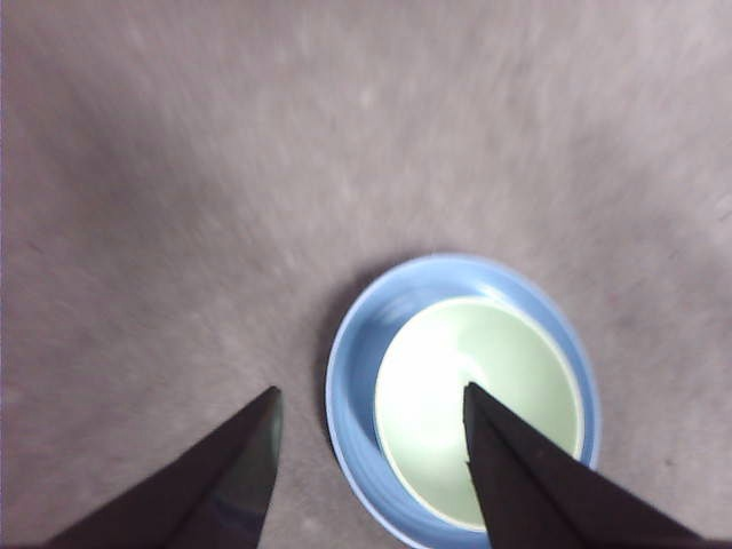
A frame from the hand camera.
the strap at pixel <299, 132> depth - Not in frame.
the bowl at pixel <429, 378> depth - 0.373 meters.
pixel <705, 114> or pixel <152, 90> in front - Pixel <152, 90>.
